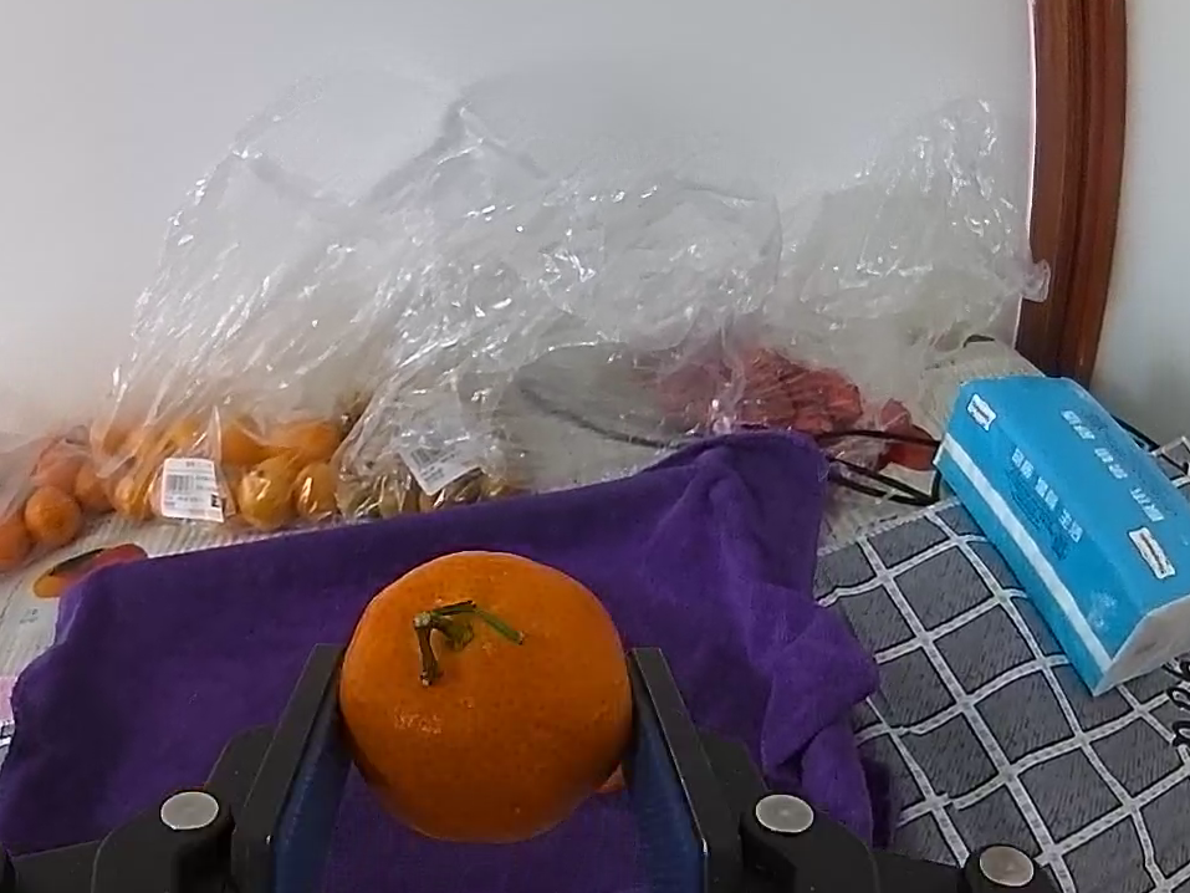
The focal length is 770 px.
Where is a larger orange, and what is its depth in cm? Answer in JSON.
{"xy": [483, 672], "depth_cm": 9.2}
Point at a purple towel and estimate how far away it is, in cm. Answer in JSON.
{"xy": [172, 656], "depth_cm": 35.3}
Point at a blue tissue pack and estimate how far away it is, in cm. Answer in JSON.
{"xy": [1111, 555], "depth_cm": 22.6}
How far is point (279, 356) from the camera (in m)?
0.436
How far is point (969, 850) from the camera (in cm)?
20.2
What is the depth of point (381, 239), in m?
0.423
